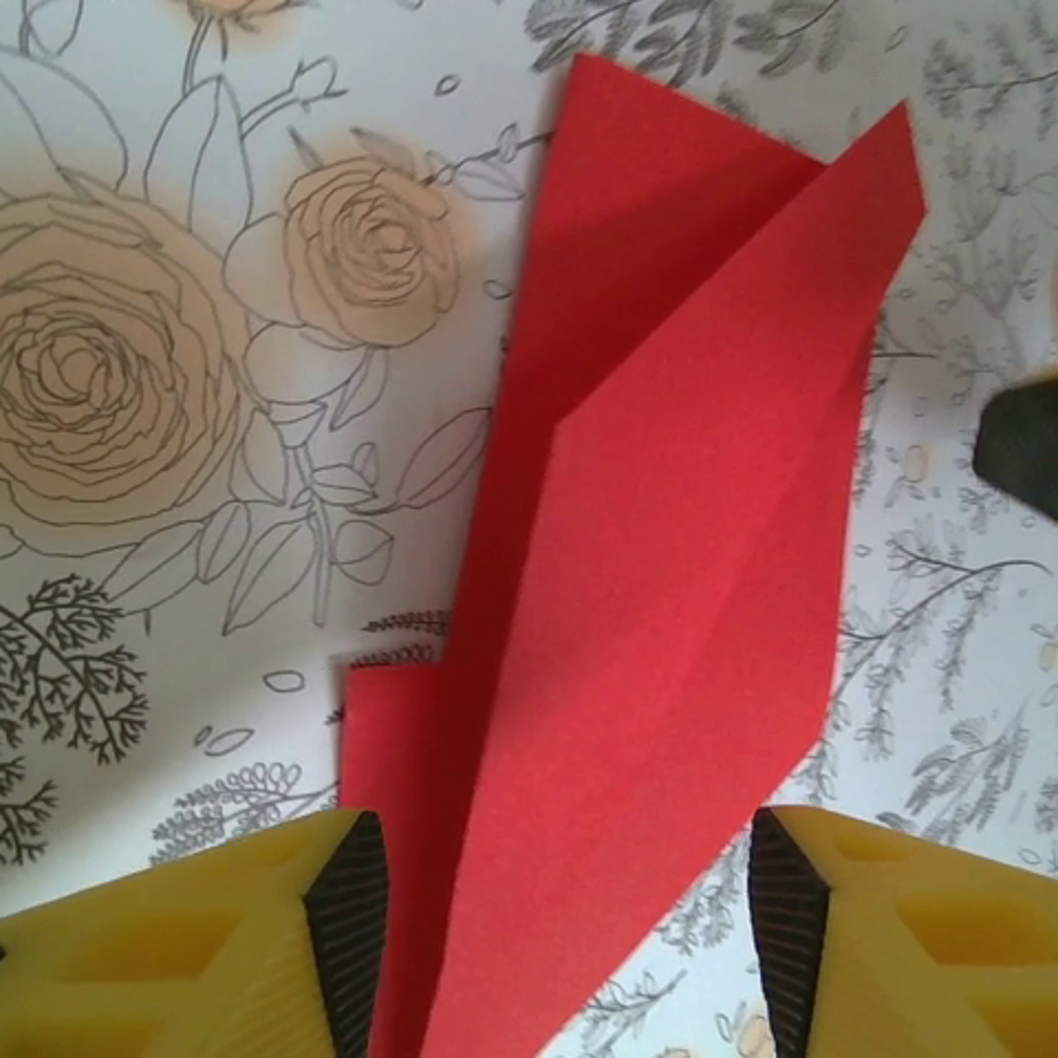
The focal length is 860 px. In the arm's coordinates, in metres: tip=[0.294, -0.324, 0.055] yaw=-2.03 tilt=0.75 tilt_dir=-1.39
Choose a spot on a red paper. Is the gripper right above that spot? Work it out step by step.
Red paper: pixel (624, 695)
Where the gripper would land: (410, 764)
Gap right in the picture ≈ 0.030 m
Gap up in the picture ≈ 0.007 m
Picture right, in the arm's axes = (cos(yaw), sin(yaw)) = (cos(-2.03), sin(-2.03)) = (-0.443, -0.896)
Picture up, in the arm's axes = (-sin(yaw), cos(yaw)) = (0.896, -0.443)
Move = gap right * picture right + gap up * picture up = 0.030 * (-0.443, -0.896) + 0.007 * (0.896, -0.443) = (-0.007, -0.030) m
Target = tip + move = (0.294, -0.324) + (-0.007, -0.030) = (0.287, -0.354) m
Distance to move = sqrt((-0.007)^2 + (-0.030)^2) = 0.031 m
Lined up (within 0.02 m)? 0.031 >= 0.02, so no
